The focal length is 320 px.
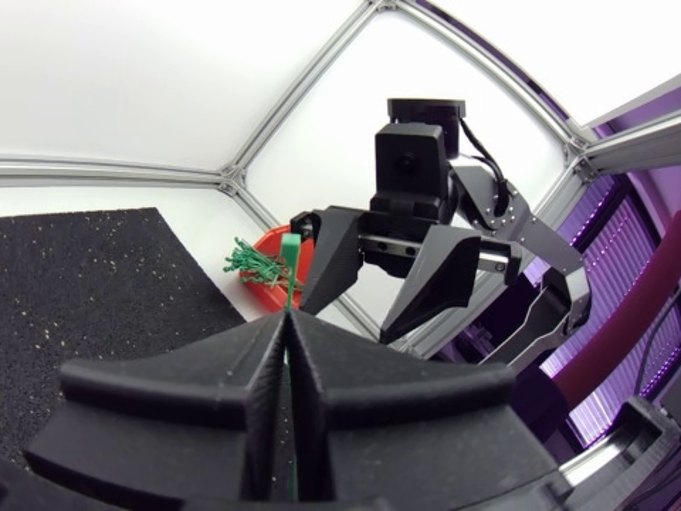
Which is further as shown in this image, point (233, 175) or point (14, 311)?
point (233, 175)

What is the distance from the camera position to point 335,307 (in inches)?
33.74

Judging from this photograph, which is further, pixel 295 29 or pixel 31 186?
pixel 295 29

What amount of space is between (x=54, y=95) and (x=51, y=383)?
0.415 meters

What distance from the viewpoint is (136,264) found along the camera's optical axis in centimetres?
41.5

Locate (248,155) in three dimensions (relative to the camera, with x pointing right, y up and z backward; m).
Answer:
(-0.258, 0.288, -0.865)

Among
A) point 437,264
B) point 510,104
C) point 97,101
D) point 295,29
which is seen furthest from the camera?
point 510,104

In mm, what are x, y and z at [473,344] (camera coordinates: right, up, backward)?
(774, -510, -1701)

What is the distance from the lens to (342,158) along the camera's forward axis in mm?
829

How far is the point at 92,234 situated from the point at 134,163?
24.5 centimetres

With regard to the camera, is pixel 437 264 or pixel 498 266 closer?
pixel 437 264

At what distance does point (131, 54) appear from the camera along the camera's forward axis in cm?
36.5

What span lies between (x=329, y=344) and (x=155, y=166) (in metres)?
0.705

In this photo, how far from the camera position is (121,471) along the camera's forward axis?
0.024 meters

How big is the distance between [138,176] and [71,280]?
12.96 inches

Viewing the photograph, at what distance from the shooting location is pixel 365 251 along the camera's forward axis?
22.5cm

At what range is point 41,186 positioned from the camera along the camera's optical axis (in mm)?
345

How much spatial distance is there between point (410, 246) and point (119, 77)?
0.528 m

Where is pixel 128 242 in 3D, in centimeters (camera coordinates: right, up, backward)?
(-33.3, 1.7, -42.9)

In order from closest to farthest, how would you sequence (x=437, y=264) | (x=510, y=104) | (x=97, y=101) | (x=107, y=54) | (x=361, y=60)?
(x=437, y=264)
(x=107, y=54)
(x=97, y=101)
(x=510, y=104)
(x=361, y=60)

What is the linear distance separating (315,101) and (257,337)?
0.870m

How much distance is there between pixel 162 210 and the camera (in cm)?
58.1

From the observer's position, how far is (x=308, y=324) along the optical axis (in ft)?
0.277
